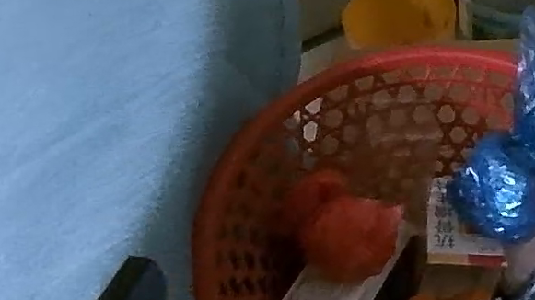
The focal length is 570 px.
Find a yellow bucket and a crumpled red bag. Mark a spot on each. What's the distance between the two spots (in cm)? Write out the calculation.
Yellow bucket: pixel (397, 13), depth ~ 100.3 cm
Crumpled red bag: pixel (346, 229), depth ~ 30.7 cm
Gap in the image plane ~ 25.1 cm
Depth gap = 100.3 - 30.7 = 69.6 cm
Total distance = sqrt(gap in the image plane**2 + depth gap**2) = sqrt(25.1**2 + 69.6**2) = 74.0 cm
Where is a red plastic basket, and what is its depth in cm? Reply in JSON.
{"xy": [337, 96], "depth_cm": 35.6}
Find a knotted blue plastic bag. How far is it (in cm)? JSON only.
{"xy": [530, 142], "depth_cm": 30.1}
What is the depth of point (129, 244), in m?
0.225
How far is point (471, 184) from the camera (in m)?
0.321
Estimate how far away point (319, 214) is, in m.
0.317
